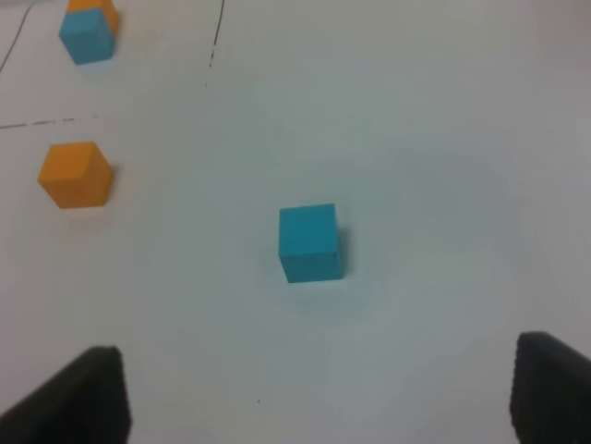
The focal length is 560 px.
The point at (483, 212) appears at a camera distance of 428 mm.
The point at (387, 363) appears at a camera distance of 373 mm.
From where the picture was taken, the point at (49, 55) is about 632 mm away.
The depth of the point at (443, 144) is 473 mm.
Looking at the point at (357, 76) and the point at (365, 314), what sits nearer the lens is the point at (365, 314).
